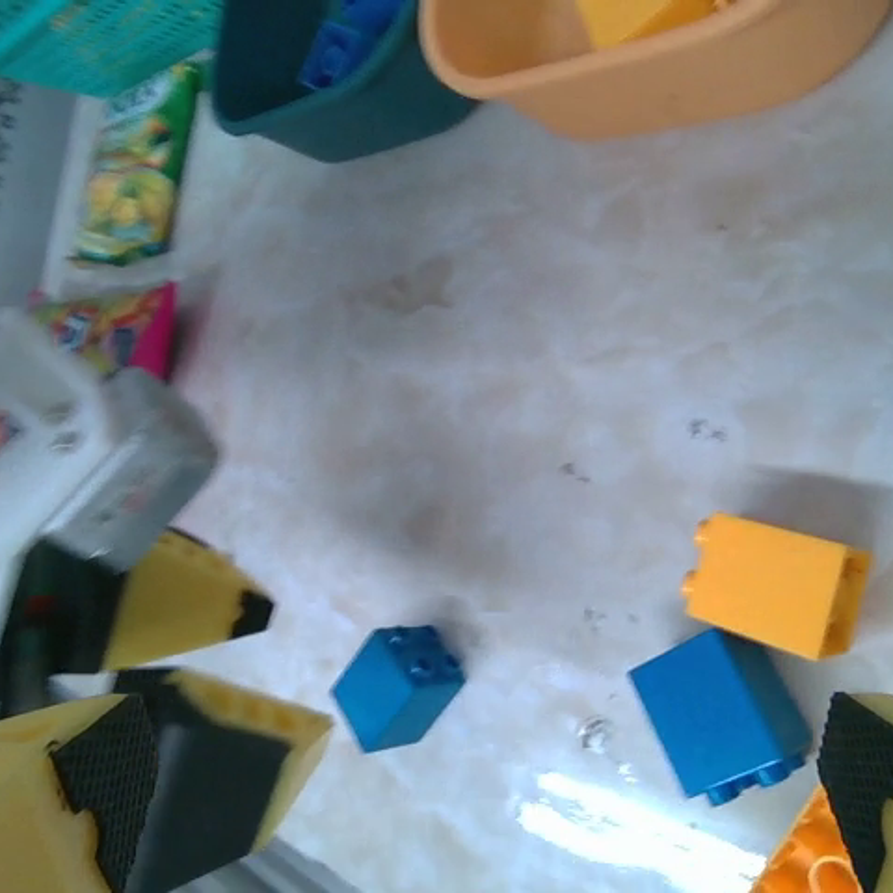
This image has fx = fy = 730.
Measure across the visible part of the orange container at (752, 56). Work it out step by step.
Real size ≈ 13.6 cm
Opposite edges: (434, 69), (839, 69)
Size in pixels = 839 − 434 = 405 px
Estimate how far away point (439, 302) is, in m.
0.34
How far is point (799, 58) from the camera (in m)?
0.22
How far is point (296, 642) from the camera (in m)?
0.37
